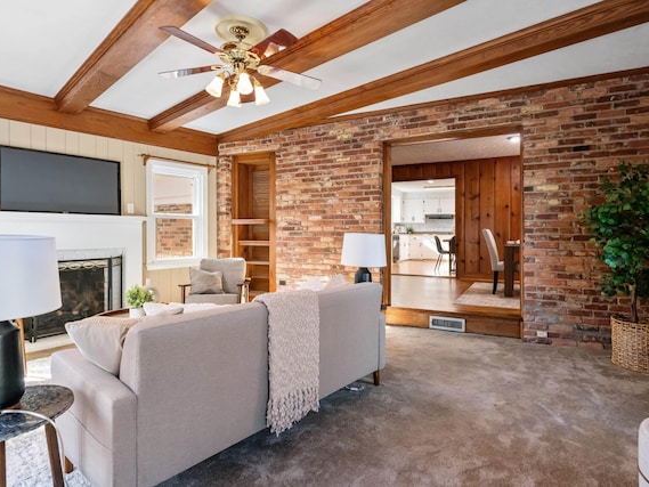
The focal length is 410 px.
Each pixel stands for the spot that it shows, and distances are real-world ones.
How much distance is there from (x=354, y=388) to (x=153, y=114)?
405 centimetres

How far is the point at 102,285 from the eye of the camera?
15.7 ft

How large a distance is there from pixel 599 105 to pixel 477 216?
4.10m

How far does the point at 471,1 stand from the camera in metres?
2.67

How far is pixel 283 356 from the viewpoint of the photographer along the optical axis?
2.19 metres

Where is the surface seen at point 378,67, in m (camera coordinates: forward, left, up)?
(3.81, -0.50, 1.65)

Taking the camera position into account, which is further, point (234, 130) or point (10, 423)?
point (234, 130)

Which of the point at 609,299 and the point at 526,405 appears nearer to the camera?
the point at 526,405

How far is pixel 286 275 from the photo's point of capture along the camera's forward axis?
19.0 ft

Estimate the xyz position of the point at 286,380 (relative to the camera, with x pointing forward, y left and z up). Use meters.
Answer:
(2.21, 0.20, -0.74)

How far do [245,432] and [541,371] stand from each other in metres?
2.49

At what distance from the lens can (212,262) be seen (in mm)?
5139

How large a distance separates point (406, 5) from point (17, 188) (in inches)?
157

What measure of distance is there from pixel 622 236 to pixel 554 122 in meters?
1.38

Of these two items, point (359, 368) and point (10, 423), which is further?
point (359, 368)

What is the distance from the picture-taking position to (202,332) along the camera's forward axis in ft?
6.04

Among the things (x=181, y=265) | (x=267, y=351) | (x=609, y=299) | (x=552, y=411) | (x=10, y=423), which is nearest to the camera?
(x=10, y=423)

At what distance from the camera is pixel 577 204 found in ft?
12.8

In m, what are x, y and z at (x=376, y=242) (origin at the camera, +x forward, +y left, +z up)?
(3.44, -0.45, 0.01)

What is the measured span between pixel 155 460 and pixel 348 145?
4.24m

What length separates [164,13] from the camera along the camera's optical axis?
2.57 metres

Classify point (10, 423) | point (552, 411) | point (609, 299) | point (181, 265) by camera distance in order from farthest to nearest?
point (181, 265), point (609, 299), point (552, 411), point (10, 423)

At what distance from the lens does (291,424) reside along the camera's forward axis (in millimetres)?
2283
